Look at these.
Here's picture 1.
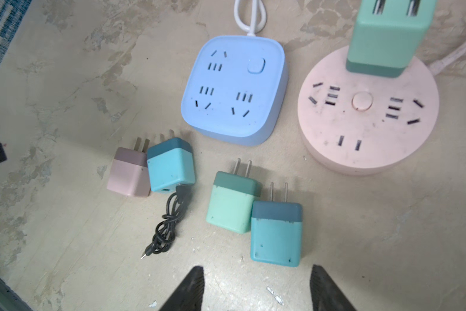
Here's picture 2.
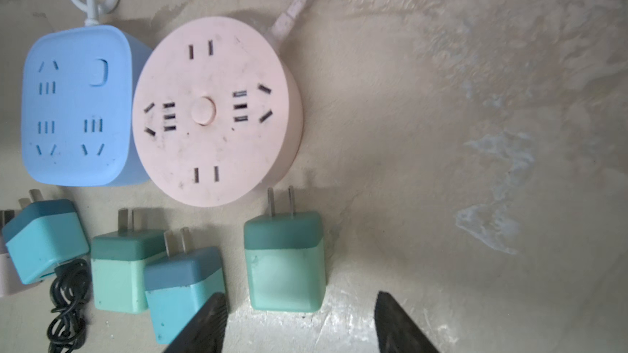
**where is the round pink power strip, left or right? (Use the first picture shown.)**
right

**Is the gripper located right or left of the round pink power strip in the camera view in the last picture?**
right

